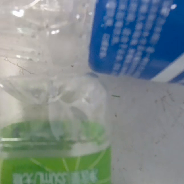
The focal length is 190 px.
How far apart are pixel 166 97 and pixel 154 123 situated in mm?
15

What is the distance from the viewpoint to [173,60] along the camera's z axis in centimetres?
6.4

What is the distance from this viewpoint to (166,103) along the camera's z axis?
116 mm

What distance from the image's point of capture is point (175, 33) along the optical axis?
2.32 inches

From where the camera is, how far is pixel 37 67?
0.382 ft

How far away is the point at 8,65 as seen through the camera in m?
0.12

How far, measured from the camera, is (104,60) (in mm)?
66

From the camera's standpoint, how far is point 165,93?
116 millimetres

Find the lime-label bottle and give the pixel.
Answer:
[39,148]

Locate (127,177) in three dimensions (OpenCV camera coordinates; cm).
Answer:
(1.8, 4.5, 11.8)

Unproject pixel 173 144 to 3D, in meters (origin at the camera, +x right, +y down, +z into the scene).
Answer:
(0.041, 0.026, 0.117)

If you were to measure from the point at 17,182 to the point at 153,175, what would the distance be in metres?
0.08

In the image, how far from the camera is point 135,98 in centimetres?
11.6
